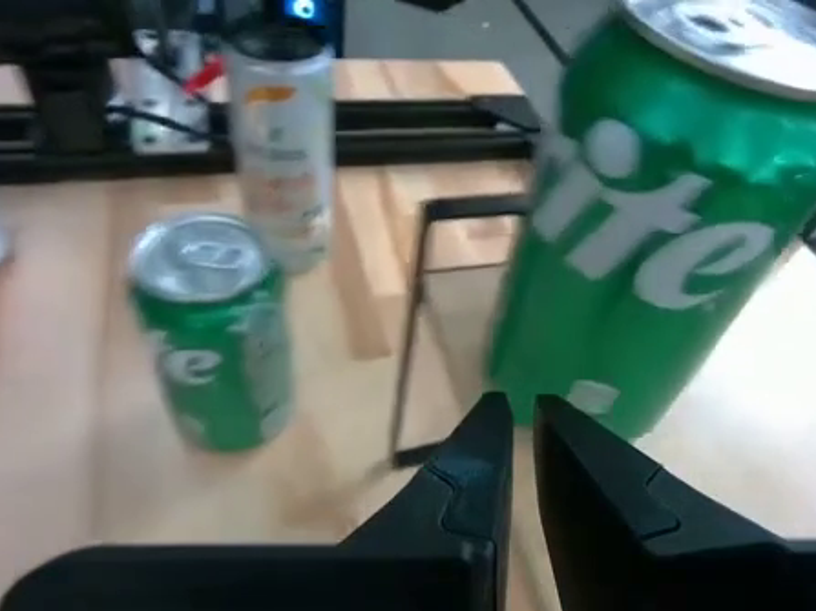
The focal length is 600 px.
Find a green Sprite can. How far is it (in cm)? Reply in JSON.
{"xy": [711, 88], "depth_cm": 11.2}
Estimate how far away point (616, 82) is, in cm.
12.0
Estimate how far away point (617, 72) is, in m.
0.12
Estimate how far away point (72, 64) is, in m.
0.39
